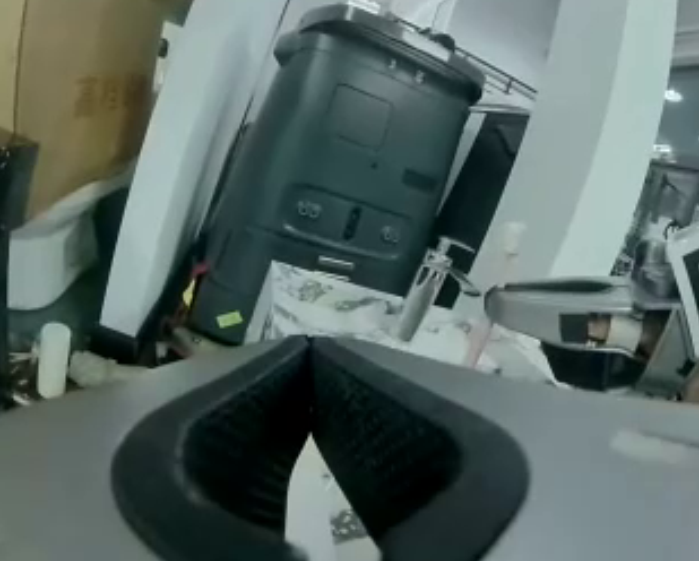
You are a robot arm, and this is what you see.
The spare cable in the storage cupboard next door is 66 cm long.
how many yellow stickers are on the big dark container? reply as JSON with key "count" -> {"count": 1}
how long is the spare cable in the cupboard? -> The spare cable is 66 cm long.
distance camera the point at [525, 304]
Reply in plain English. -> Roughly 23.2 cm from the viewpoint.
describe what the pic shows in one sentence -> A tilted wrist-camera view over black gripper fingers shows a cluttered room with a large dark plastic container, white pillar-like panels, a cardboard box and assorted items.
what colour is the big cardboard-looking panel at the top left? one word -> Brown
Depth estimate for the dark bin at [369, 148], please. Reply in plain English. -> Close to 76.3 cm.
